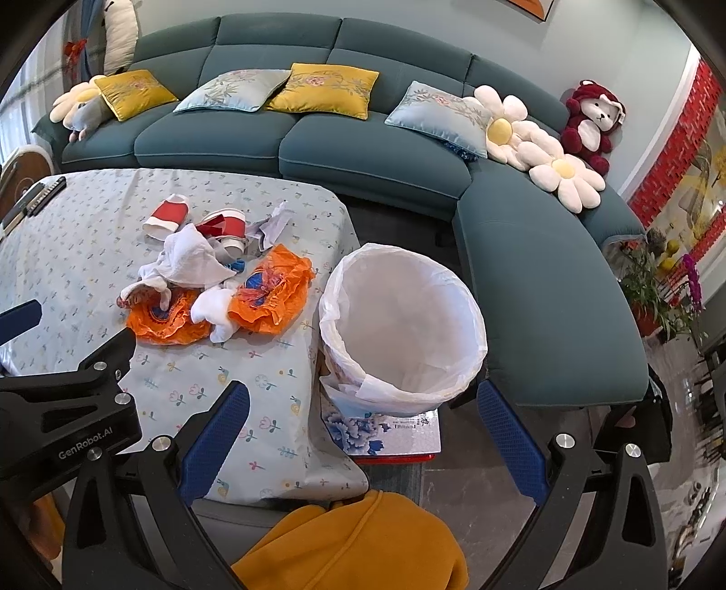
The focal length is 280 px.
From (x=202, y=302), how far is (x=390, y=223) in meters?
1.043

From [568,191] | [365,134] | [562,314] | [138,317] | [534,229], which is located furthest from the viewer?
[568,191]

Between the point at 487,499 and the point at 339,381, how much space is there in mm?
704

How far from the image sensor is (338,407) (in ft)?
1.140

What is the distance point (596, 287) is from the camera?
69.2cm

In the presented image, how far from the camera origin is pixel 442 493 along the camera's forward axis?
2.127 ft

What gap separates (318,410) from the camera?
1.310ft

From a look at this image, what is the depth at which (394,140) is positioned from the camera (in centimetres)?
89.6

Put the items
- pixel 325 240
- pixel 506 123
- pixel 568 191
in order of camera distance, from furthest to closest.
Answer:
pixel 506 123 → pixel 568 191 → pixel 325 240

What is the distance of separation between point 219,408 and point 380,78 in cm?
148.5

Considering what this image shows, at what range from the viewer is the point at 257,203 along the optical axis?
0.493 m

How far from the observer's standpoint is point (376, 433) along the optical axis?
52.7 cm

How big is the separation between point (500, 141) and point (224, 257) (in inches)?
55.52

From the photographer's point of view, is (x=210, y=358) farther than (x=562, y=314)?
No

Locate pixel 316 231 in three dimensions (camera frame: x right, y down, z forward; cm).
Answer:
(-8.4, -12.9, 47.5)

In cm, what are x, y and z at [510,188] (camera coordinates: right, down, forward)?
(56.0, -45.2, 91.3)

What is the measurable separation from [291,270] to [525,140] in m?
1.417

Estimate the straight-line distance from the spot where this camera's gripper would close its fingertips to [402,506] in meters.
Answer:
0.231

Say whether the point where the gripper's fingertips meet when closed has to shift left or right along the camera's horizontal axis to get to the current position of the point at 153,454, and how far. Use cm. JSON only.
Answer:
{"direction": "left", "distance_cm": 6.6}

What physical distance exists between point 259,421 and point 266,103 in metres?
1.178

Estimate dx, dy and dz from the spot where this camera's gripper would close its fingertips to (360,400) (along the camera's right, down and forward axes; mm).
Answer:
(-6, 76, 191)

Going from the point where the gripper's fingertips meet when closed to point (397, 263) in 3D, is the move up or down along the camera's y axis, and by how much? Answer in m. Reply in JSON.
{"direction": "up", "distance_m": 0.107}

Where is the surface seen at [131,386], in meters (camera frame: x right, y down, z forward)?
(-0.293, 0.102, 0.253)

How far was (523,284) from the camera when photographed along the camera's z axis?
61.0 cm

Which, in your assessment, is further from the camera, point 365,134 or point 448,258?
point 448,258

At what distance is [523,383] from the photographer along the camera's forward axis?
20.03 inches

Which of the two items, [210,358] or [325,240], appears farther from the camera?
[325,240]
